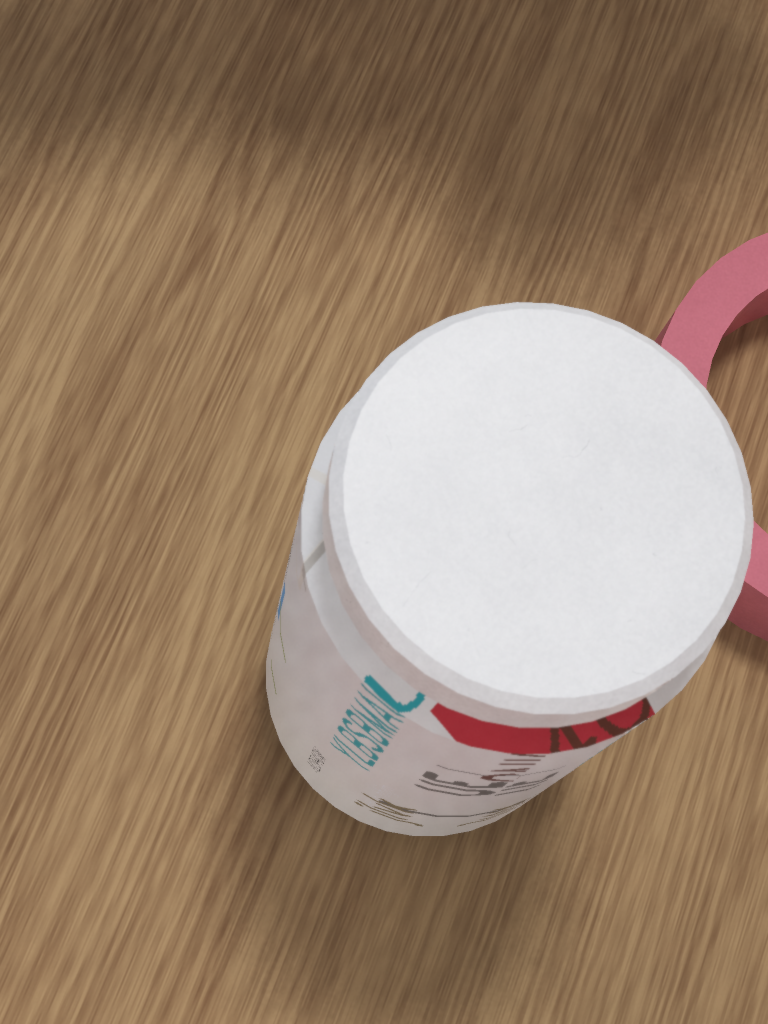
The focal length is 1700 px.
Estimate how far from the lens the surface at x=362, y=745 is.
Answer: Approx. 29 cm.
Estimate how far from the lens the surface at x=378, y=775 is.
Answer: Approx. 31 cm.
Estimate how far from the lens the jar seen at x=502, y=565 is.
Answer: Approx. 25 cm.
